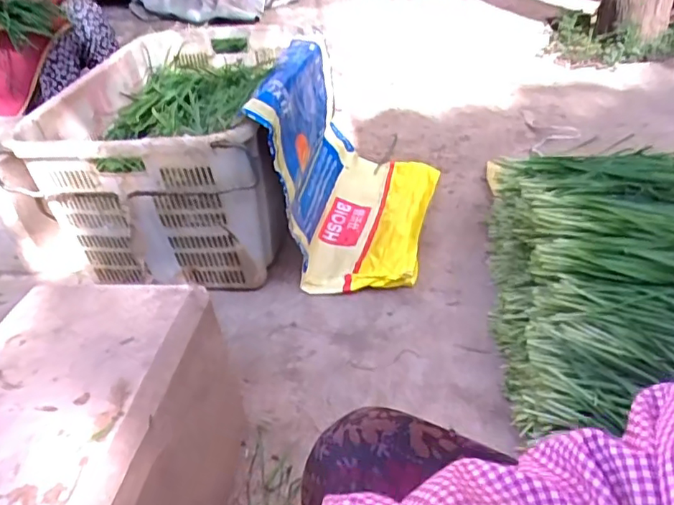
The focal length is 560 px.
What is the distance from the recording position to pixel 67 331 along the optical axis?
0.680 m

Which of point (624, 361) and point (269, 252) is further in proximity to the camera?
point (269, 252)

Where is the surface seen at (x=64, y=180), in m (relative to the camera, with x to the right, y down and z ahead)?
(-0.477, -0.127, 0.987)

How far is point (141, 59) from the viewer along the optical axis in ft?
4.371

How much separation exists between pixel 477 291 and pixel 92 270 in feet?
2.687

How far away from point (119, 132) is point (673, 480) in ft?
3.779

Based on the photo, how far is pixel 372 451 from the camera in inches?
15.94

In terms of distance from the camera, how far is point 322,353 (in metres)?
1.031

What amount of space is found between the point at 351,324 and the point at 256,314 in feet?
0.627

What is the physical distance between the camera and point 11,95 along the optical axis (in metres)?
1.307

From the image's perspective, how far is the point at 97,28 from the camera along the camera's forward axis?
125.1 cm

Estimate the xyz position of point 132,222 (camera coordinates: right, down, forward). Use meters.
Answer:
(-0.375, -0.055, 1.032)

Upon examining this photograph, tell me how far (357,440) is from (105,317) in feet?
1.387

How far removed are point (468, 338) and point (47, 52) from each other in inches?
41.55

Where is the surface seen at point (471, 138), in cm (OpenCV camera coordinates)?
(40.7, -34.5, 169.6)

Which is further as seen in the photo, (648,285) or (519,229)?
(519,229)

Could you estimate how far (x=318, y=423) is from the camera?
90.1 cm

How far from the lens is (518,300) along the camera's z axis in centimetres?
93.2

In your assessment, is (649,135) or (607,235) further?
(649,135)

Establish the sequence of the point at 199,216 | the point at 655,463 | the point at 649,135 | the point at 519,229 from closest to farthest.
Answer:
the point at 655,463 < the point at 519,229 < the point at 199,216 < the point at 649,135

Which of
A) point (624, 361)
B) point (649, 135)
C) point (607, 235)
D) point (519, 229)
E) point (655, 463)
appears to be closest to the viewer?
point (655, 463)

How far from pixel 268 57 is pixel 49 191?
590 millimetres

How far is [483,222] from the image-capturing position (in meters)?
1.314
